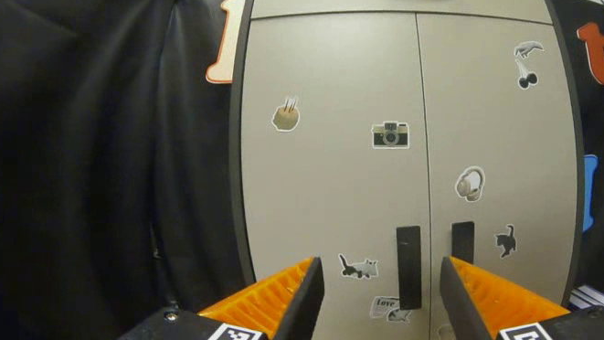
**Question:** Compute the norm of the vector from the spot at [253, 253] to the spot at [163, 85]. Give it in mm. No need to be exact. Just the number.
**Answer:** 579

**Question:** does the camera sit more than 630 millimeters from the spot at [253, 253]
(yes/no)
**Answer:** no

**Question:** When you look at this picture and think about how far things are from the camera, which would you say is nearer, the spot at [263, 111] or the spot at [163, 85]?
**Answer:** spot at [263, 111]

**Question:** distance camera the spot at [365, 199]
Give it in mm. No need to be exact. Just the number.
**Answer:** 283

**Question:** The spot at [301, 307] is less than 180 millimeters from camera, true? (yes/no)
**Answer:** yes

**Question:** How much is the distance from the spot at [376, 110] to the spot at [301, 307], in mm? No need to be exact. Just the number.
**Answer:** 224

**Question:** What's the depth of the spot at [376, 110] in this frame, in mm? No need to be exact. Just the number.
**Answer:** 274

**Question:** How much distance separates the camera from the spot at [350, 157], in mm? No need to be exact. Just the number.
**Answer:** 283

